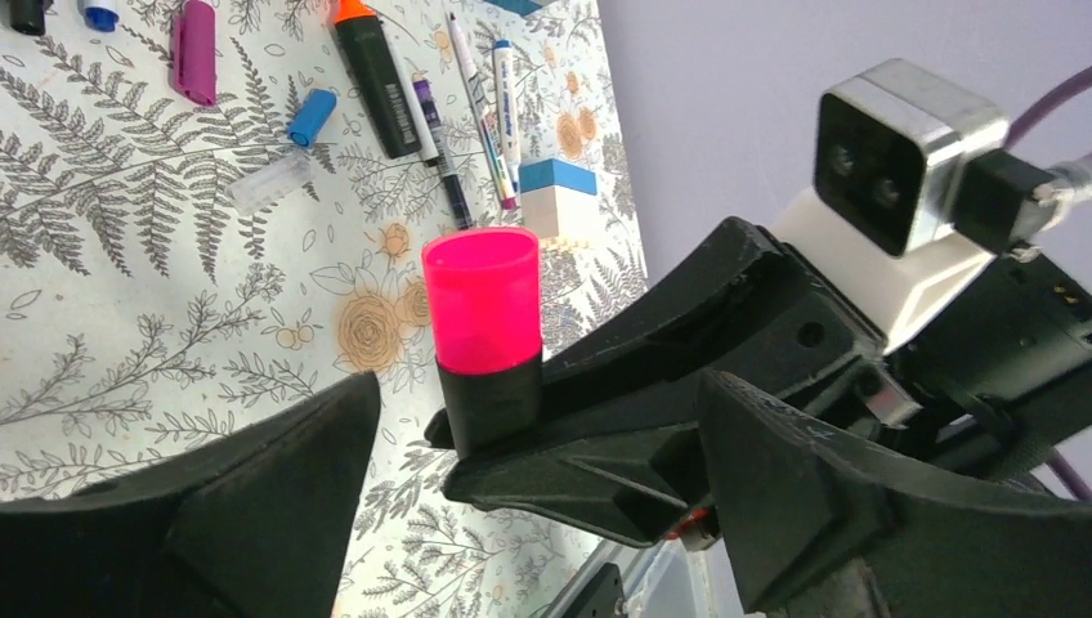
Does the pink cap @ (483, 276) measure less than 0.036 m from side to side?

yes

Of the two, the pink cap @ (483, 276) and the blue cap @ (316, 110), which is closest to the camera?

the pink cap

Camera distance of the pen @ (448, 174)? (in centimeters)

approx. 34.9 cm

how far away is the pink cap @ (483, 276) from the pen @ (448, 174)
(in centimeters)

approx. 24.9 cm

